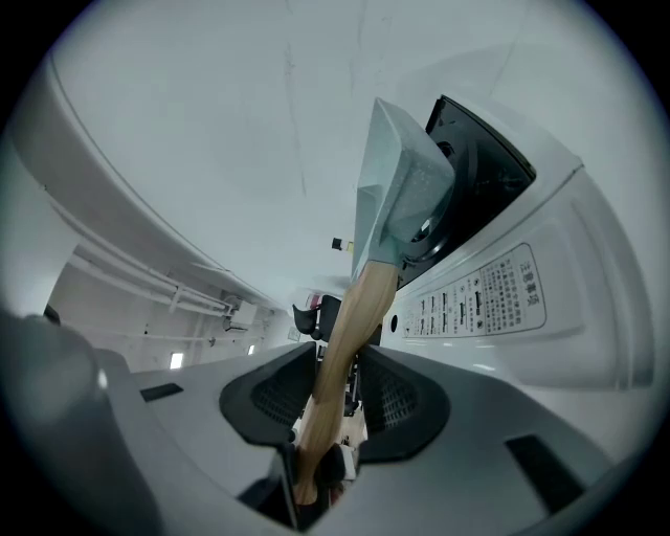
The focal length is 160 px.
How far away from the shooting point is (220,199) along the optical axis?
0.501 m

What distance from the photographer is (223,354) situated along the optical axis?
342.3 cm

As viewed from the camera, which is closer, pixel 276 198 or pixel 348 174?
pixel 348 174

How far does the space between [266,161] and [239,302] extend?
354.1 centimetres

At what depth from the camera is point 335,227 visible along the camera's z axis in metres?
0.539

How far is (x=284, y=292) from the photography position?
201.0cm

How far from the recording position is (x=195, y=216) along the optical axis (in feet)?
2.118

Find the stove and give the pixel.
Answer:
(503,294)

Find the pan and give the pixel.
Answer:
(398, 190)

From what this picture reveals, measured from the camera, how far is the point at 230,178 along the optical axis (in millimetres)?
398

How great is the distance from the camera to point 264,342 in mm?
4659

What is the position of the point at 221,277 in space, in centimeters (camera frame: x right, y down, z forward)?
(-190.2, 17.1, 220.8)

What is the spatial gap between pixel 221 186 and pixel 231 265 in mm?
1154

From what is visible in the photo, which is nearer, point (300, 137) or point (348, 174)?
point (300, 137)

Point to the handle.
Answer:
(351, 315)

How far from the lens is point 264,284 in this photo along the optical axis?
1.789 meters

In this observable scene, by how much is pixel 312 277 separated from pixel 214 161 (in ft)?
2.930

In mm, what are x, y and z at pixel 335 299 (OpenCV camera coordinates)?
(-22, 204, 974)

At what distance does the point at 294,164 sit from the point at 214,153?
25.1 centimetres

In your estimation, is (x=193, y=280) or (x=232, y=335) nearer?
(x=193, y=280)
